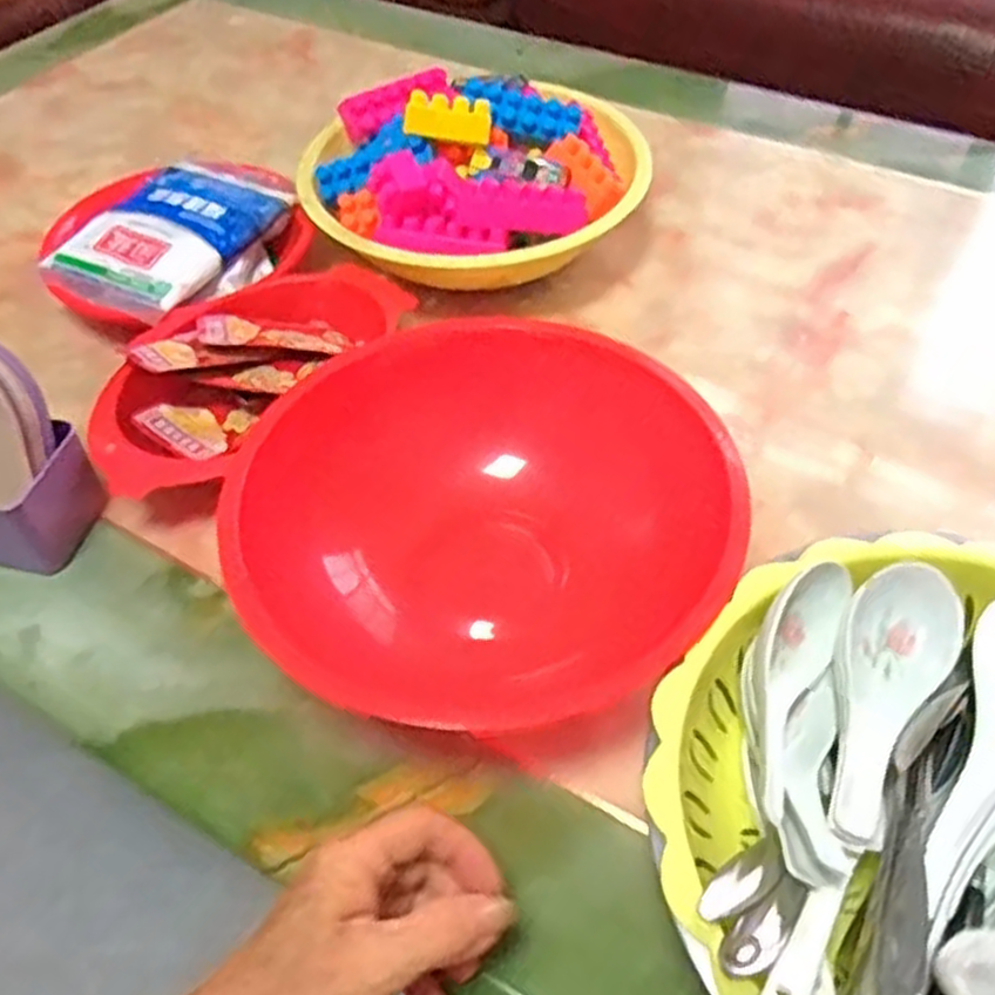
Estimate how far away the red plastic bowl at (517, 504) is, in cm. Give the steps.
Edges: (217, 526), (750, 526)
Physical span across the view ≈ 27.1 cm
Span in pixels = 750 - 217 = 533 px
Focal length ≈ 920 px
Depth = focal length × physical span / span in pixels = 920 × 27.1 / 533 = 46.8 cm
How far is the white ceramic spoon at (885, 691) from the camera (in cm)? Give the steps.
Edges: (940, 572), (828, 823)
Physical span across the view ≈ 11.3 cm
Span in pixels = √((940 - 828)² + (823 - 572)²) = 275 px
Depth = focal length × physical span / span in pixels = 920 × 11.3 / 275 = 37.8 cm
